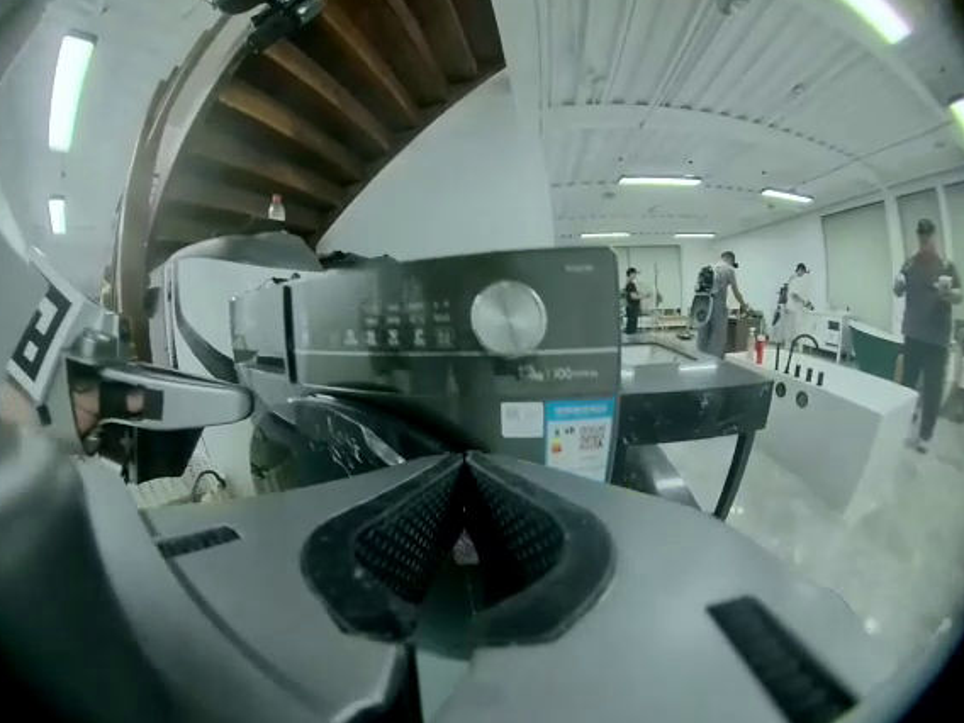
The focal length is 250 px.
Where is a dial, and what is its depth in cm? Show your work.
Pixel: (510, 314)
Endpoints: (470, 319), (547, 319)
Size in the image = 547 − 470 = 77 px
Physical size ≈ 6.6 cm
Distance from the camera = focal length × physical size / size in the image = 250 × 6.6 / 77 = 21.4 cm
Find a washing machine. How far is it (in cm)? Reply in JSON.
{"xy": [431, 341], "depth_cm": 25.0}
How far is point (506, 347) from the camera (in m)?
0.220
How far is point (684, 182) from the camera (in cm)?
253.1
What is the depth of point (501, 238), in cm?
168.1
